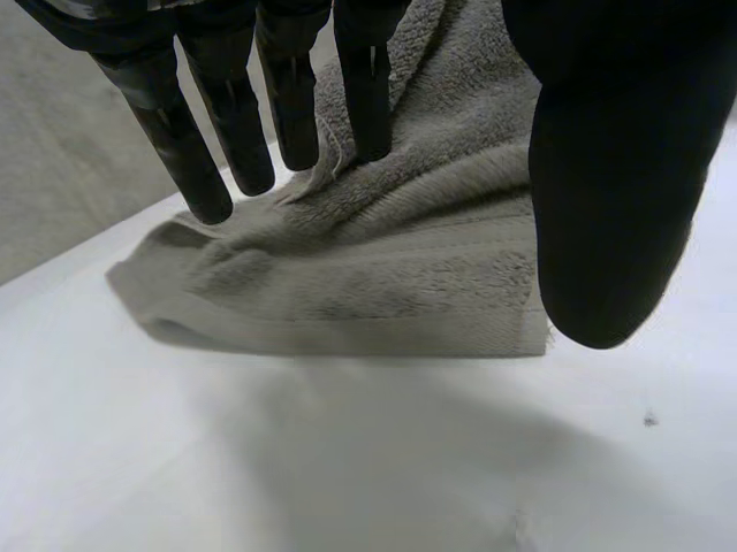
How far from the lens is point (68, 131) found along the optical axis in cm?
57.9

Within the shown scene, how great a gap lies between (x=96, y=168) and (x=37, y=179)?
69mm

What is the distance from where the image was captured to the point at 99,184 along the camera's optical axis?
613 millimetres

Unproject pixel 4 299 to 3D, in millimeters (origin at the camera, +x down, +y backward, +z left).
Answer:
(21, -484, 395)

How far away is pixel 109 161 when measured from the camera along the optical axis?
0.615 metres

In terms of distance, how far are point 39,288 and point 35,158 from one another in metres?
0.195

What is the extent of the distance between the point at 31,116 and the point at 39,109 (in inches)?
0.50

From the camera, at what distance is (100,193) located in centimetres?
61.6

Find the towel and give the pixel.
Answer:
(380, 277)

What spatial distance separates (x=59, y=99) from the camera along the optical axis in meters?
0.567

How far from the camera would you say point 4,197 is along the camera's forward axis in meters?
0.551

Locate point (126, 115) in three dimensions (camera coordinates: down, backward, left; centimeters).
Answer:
(-22.6, -61.6, 33.5)

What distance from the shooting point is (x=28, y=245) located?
1.886ft

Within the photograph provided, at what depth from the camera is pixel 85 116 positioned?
23.13 inches
